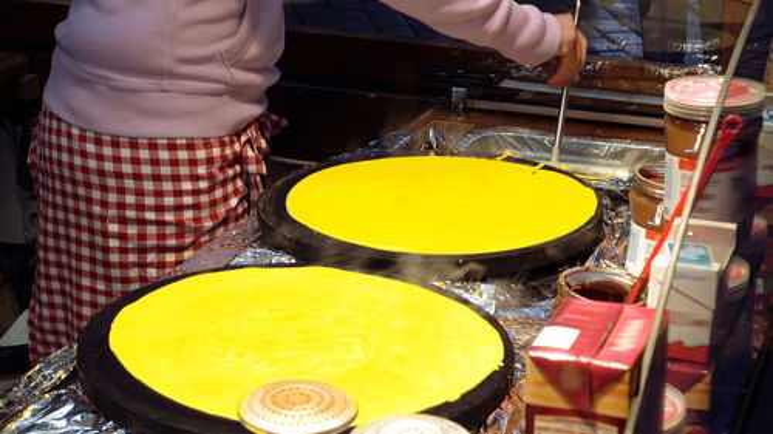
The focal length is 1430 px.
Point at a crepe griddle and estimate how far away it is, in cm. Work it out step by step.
Location: (404, 260)
Edges: (262, 226), (595, 244)
Span in the image = √((595 − 262)² + (244 − 226)²) = 333 px
Actual span ≈ 42.4 cm
Distance = focal length × actual span / span in the image = 1430 × 42.4 / 333 = 182.1 cm
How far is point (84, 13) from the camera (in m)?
2.22
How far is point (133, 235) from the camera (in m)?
2.29
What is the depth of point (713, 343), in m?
1.13
